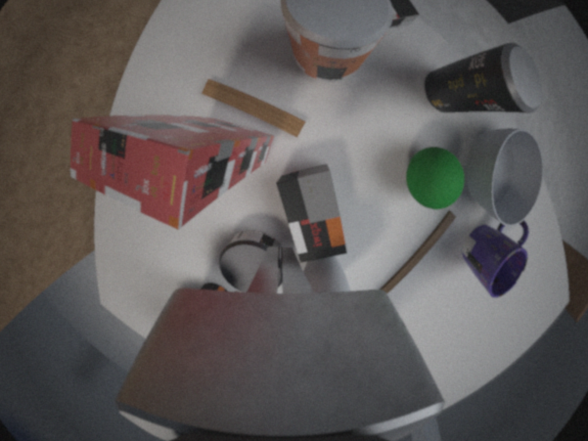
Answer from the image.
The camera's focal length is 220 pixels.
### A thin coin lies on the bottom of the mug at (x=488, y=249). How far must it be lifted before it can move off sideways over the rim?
8.0 cm.

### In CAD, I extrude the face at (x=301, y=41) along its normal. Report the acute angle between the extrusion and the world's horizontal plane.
0 deg.

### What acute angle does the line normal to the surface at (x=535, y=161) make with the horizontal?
2 deg.

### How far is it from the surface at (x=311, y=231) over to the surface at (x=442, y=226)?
18.1 cm.

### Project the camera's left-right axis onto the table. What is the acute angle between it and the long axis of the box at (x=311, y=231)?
75 deg.

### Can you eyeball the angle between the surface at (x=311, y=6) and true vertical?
90 deg.

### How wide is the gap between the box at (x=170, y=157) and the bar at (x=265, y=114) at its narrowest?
1.0 cm.

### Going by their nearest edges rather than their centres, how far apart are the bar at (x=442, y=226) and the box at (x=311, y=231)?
10.2 cm.

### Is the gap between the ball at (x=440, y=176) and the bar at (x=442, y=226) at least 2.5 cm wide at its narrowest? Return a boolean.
True

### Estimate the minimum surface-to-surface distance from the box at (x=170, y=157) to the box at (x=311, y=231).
2.3 cm.

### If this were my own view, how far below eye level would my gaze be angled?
66 deg.

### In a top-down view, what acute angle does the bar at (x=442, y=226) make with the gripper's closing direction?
60 deg.

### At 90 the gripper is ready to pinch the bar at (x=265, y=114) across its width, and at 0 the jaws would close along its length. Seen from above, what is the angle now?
26 deg.

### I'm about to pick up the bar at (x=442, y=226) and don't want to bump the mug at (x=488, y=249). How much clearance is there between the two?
5.0 cm.

